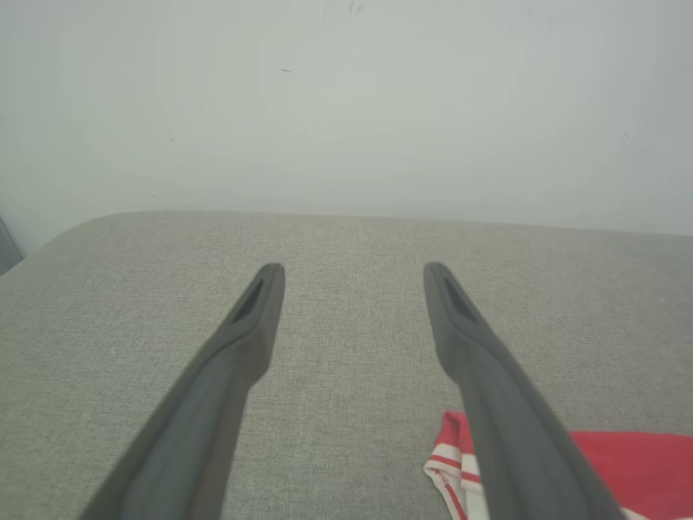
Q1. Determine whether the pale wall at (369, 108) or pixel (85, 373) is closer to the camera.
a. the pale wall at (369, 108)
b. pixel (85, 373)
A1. b

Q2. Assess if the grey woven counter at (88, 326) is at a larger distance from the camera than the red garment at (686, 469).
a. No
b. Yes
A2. b

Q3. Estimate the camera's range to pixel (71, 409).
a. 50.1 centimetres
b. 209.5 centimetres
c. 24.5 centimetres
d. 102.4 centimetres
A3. c

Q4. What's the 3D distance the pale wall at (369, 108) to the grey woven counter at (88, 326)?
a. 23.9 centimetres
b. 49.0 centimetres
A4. b

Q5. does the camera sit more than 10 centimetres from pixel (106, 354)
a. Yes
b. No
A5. a

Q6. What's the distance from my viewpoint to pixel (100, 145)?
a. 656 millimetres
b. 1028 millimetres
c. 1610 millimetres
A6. a

